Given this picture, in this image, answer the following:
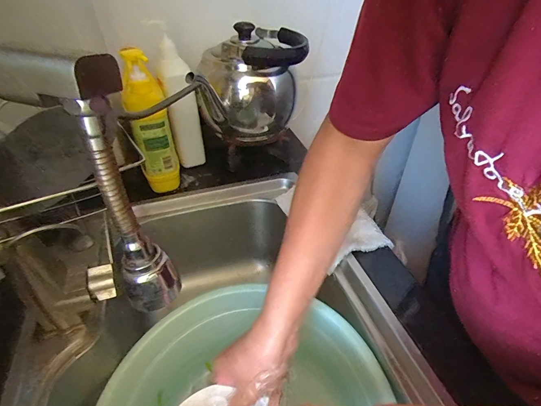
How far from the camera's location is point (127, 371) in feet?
1.462

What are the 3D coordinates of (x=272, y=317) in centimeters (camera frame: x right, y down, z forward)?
(0.2, 11.2, 31.2)

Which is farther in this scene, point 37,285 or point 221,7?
point 221,7

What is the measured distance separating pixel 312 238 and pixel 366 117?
0.404ft

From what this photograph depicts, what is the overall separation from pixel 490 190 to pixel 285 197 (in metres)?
0.433

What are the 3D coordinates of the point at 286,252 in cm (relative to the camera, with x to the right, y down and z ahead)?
(1.7, 5.0, 32.4)

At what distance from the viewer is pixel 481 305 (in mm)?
325

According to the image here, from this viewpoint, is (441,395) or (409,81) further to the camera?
(441,395)

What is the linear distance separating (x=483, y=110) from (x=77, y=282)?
1.391 ft

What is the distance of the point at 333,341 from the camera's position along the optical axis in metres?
0.436

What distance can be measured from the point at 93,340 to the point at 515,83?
487 millimetres

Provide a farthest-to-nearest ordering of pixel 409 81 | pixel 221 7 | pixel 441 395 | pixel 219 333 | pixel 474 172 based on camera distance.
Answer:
pixel 221 7 → pixel 219 333 → pixel 441 395 → pixel 409 81 → pixel 474 172

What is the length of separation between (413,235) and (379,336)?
0.568m

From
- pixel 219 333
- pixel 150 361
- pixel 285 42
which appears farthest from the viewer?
pixel 285 42

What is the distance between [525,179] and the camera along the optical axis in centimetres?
17.6

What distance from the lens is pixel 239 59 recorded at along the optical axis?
55.5 centimetres

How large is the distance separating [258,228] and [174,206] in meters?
0.171

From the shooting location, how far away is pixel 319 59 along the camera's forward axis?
0.830 metres

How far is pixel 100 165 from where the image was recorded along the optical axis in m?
0.180

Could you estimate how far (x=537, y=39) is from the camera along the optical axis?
150 mm

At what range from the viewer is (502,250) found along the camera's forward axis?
0.680ft

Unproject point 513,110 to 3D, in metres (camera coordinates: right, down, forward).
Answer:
(0.129, -0.049, 0.169)

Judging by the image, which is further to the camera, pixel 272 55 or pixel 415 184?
pixel 415 184
